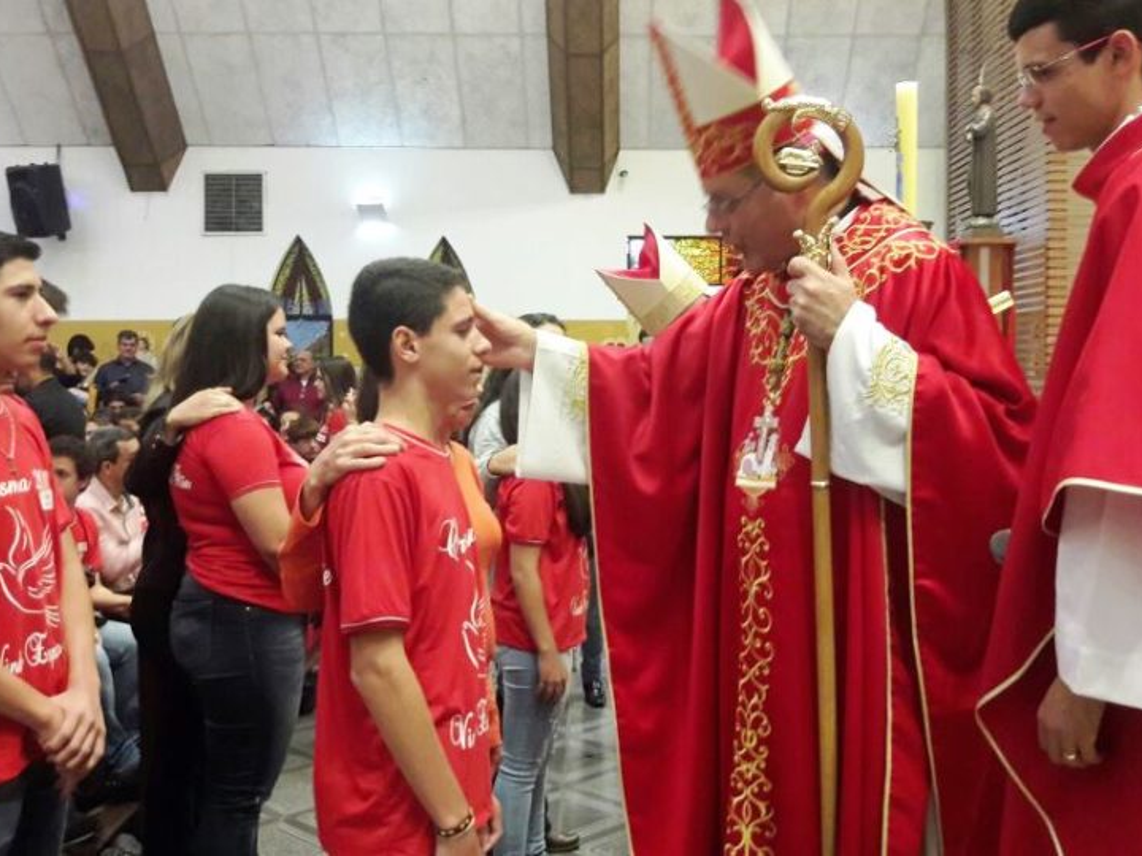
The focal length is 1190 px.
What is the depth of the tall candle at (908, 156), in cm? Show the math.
Edges: (907, 81), (906, 208)
Physical span ≈ 22.5 cm
Apparent span = √((907 − 906)² + (208 − 81)²) = 127 px
Depth = focal length × physical span ÷ apparent span = 1190 × 22.5 ÷ 127 = 210.8 cm
